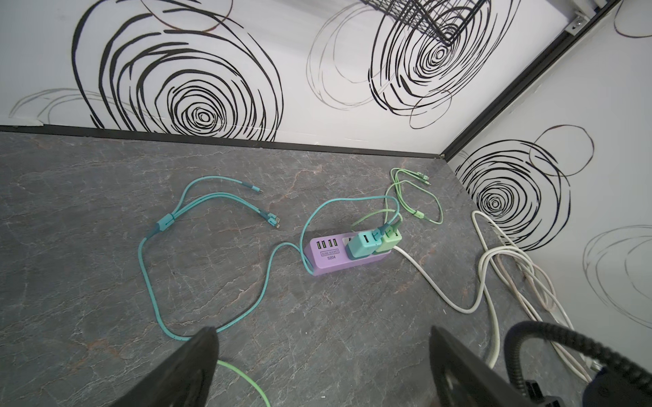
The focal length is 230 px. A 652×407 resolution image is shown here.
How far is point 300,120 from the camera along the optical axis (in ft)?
1.692

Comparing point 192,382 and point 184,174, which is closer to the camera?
point 192,382

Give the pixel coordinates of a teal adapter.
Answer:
(363,245)

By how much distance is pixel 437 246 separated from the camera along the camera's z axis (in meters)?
0.524

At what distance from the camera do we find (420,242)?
1.669ft

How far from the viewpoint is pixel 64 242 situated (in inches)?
10.70

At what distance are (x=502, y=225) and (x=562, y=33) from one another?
462mm

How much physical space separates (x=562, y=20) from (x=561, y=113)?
0.629 ft

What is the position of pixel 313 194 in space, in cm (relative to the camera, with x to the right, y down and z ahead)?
(-2.2, -2.3, 46.3)

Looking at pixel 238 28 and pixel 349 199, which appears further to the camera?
pixel 349 199

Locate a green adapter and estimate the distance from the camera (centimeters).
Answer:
(388, 239), 37.5 centimeters

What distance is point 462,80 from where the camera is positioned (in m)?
0.574

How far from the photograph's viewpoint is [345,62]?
446 mm

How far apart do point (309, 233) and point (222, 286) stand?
0.160 metres

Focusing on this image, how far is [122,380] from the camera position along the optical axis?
231 mm

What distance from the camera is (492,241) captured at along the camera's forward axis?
0.619 meters

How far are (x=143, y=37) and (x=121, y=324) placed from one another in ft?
1.178

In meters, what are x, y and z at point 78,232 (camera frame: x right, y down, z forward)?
(-0.305, 0.030, 0.282)

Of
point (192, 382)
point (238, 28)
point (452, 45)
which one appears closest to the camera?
point (192, 382)

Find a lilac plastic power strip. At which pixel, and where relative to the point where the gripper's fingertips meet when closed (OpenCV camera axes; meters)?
(328, 262), offset (0.008, 0.032, 0.265)
